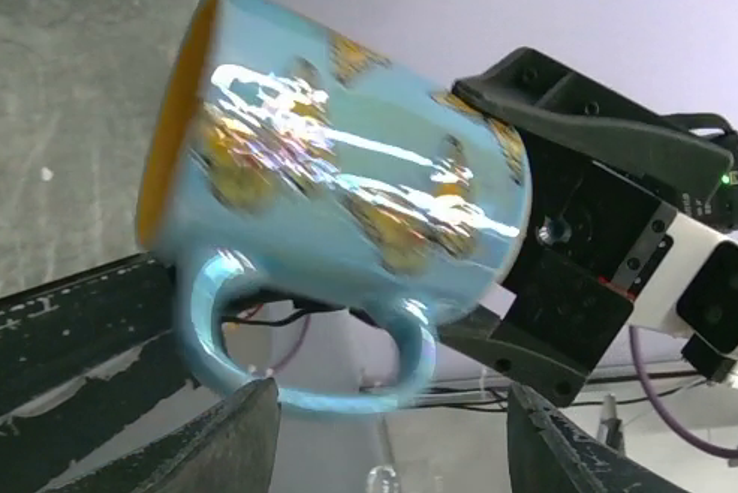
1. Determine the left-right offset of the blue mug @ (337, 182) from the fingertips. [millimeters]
The left/right displacement of the blue mug @ (337, 182) relative to the tool tip is 17 mm left.
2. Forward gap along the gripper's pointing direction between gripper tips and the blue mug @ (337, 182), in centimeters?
Only counting the approach direction, the blue mug @ (337, 182) is forward of the fingertip plane by 6.7 cm.
